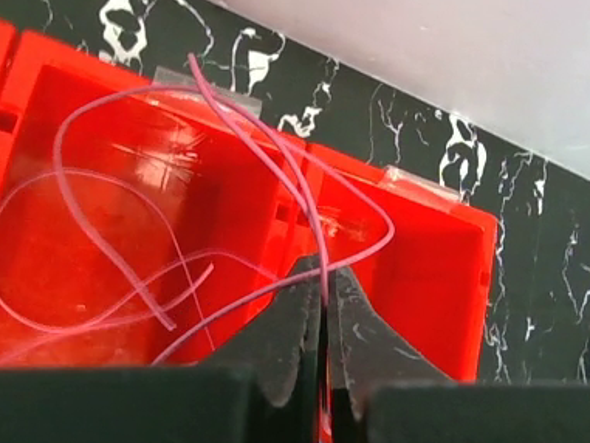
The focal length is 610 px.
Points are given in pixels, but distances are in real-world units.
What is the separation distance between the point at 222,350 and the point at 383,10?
26.0 centimetres

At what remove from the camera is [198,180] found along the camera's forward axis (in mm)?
323

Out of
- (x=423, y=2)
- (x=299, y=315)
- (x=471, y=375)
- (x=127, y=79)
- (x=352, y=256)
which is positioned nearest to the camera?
(x=471, y=375)

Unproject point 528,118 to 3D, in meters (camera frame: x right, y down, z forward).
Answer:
(0.159, -0.070, 0.397)

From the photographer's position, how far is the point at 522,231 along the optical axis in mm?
438

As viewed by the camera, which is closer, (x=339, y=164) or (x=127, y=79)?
(x=127, y=79)

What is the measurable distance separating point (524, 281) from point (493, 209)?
5.9cm

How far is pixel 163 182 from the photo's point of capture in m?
0.315

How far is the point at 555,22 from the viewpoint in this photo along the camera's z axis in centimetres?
28.5

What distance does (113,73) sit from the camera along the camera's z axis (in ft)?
0.755

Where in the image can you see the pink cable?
[305,186]

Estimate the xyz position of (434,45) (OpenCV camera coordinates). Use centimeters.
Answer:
(7.9, -10.0, 33.3)

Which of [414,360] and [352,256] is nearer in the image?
[414,360]

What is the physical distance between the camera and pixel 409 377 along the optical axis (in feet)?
0.260

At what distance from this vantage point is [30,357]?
283 millimetres

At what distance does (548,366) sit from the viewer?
17.26 inches

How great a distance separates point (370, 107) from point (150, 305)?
0.183 metres

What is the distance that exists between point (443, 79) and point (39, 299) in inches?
10.20

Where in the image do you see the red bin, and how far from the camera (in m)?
[443,271], 0.328 m
